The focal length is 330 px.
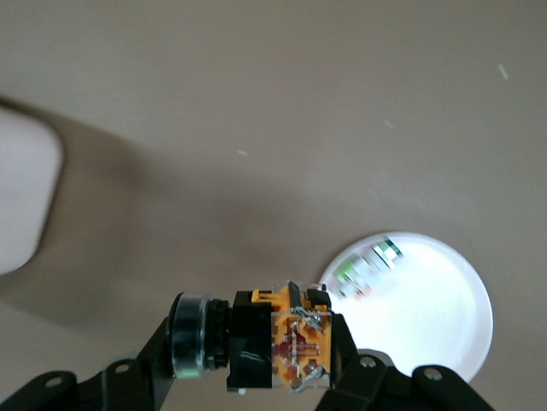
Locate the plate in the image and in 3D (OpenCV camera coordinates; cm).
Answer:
(444,329), at (18.6, 13.4, 35.9)

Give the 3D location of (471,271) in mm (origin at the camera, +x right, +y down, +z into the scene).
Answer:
(208, 69, 348)

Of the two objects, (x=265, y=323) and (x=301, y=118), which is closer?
(x=265, y=323)

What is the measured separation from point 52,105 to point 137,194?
0.16 meters

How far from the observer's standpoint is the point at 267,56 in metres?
0.38

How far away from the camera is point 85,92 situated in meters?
0.41

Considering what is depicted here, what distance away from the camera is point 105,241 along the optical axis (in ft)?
1.36

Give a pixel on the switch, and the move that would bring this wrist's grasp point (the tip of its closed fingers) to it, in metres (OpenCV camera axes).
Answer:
(274, 338), offset (0.011, -0.008, -0.033)

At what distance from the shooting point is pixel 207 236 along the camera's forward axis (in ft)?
1.30

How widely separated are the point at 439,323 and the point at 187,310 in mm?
322

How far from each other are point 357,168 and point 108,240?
0.32 m

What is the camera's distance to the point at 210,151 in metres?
0.39

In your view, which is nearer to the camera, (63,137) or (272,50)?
(272,50)

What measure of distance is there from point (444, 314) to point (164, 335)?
328mm

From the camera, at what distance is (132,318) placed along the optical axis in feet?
1.35

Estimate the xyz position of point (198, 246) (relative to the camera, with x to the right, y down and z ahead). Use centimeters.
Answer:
(-9.2, 4.7, 39.9)

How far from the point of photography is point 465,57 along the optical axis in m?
0.35

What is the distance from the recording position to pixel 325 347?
13.1cm
